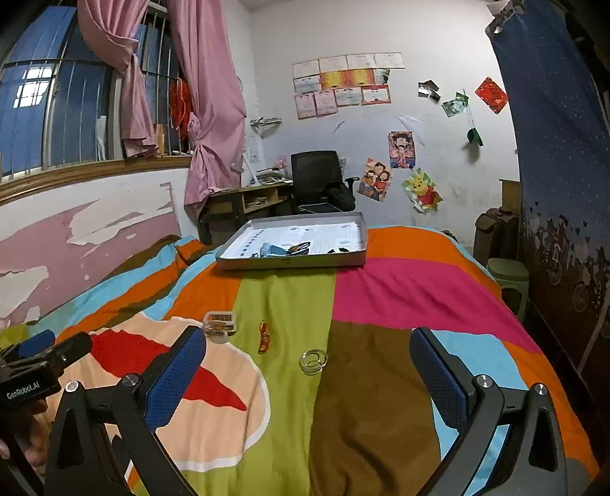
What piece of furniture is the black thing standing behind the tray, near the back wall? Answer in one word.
Chair
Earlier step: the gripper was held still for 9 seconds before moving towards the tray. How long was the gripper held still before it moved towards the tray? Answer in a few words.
9 seconds
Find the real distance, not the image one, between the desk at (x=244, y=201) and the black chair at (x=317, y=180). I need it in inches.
34.2 in
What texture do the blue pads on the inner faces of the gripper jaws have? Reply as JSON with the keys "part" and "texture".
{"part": "blue gripper pads", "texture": "bumpy"}
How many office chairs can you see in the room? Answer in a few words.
Just one
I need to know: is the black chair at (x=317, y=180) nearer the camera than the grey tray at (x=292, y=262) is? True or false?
false
